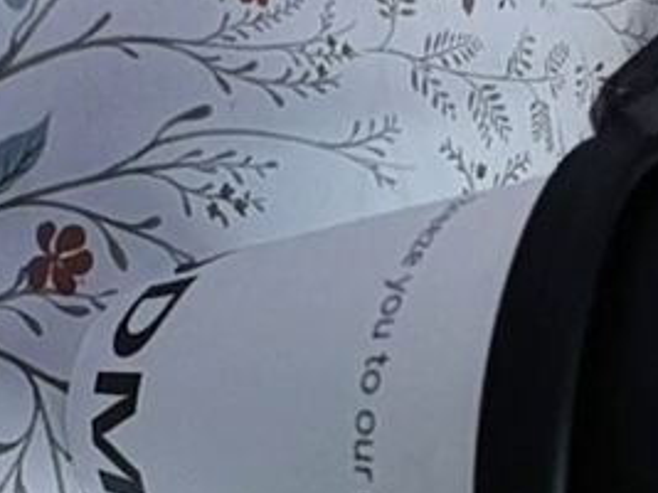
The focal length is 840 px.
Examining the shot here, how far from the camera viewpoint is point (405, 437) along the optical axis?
3.49 inches

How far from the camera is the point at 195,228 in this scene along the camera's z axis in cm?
19.1

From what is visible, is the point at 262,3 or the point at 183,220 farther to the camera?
the point at 262,3

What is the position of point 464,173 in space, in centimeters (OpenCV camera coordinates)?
(4.4, -2.4, 27.3)

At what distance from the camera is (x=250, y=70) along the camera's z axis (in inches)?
8.07

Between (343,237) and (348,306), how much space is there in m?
0.019

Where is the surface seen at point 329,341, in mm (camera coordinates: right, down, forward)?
(0, 12, 103)

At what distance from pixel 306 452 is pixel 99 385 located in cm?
5.8

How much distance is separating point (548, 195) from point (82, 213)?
0.353ft

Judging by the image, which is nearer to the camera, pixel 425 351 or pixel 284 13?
pixel 425 351

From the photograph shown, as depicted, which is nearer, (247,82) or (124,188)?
(124,188)

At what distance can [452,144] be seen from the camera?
26.9 cm

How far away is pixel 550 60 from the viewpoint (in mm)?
327

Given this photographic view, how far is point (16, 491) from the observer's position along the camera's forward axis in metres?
0.152

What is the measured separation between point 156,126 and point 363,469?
0.371 ft

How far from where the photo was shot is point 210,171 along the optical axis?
195mm

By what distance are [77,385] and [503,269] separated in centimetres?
9.4

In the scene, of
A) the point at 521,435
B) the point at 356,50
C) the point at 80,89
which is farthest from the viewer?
the point at 356,50

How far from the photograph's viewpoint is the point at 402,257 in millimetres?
103

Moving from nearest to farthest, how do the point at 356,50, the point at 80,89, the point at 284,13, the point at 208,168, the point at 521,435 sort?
the point at 521,435 < the point at 80,89 < the point at 208,168 < the point at 284,13 < the point at 356,50

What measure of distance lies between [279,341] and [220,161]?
96 mm

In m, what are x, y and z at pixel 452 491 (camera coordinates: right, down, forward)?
(0.012, 0.025, 0.083)

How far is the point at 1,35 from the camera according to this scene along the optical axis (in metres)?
0.156
